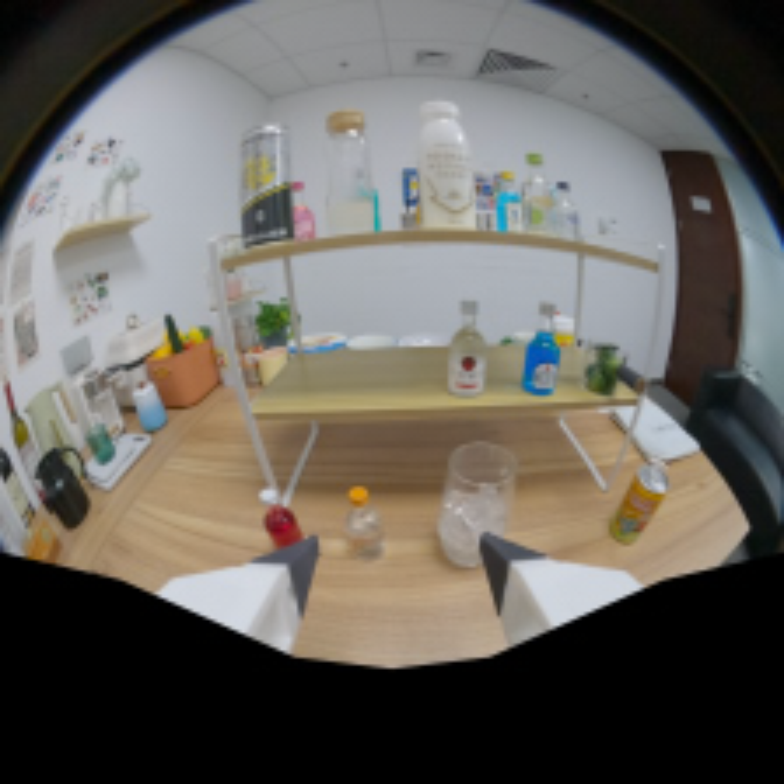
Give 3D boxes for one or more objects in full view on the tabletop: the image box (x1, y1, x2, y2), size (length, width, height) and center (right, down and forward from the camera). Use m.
clear bottle with orange cap: [346, 486, 385, 560]; [0.037, 0.025, 0.097]; [-0.028, 0.145, 0.299] m
clear glass pitcher: [438, 441, 518, 567]; [0.067, 0.065, 0.134]; [0.083, 0.125, 0.284] m

